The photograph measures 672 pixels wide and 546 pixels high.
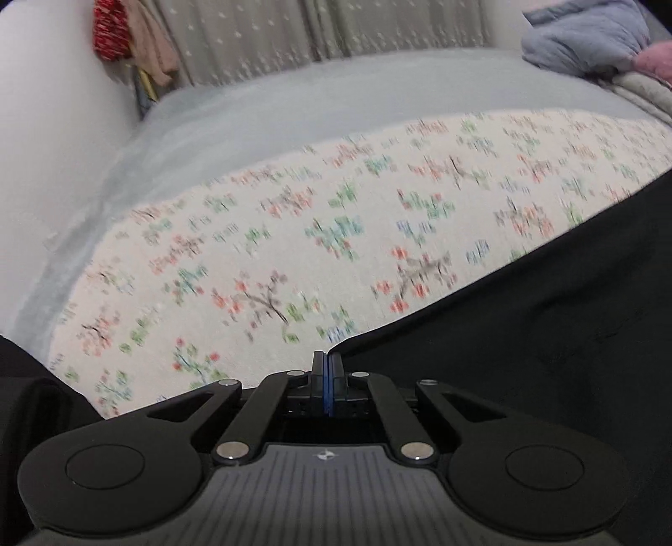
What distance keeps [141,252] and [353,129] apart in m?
0.300

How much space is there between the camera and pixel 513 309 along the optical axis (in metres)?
0.162

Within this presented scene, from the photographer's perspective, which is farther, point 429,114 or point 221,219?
point 429,114

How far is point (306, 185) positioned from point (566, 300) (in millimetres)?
248

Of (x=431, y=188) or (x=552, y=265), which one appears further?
(x=431, y=188)

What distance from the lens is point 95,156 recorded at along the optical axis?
1.183 m

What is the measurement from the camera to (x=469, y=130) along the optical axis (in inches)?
12.72

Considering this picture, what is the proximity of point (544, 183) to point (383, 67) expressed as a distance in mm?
665

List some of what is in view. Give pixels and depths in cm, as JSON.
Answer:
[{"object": "floral sheet", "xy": [294, 252], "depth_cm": 23.6}, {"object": "black pants", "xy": [546, 319], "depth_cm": 15.5}]

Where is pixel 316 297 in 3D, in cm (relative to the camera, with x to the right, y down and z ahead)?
(-0.7, 0.6, 20.5)

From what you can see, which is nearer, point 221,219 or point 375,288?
point 375,288

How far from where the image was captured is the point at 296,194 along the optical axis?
0.946 ft

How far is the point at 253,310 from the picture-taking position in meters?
0.207

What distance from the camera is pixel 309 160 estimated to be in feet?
1.101

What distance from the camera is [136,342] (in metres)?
0.208

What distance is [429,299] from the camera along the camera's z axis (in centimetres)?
18.7

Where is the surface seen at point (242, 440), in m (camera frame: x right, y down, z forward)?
(-0.019, 0.034, 0.062)

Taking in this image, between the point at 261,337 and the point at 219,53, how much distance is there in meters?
2.063
